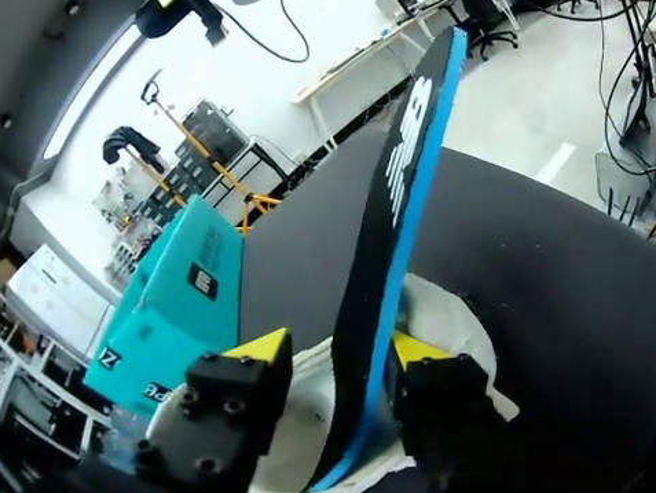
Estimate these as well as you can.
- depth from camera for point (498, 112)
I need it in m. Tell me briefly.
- Maybe 1.59 m.
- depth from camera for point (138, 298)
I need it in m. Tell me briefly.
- Maybe 0.60 m.
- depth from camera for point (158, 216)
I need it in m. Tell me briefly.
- Maybe 2.56 m.
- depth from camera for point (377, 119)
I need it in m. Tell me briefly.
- Maybe 2.86 m.
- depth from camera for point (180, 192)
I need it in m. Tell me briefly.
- Maybe 2.50 m.
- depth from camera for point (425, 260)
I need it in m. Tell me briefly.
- Maybe 0.27 m.
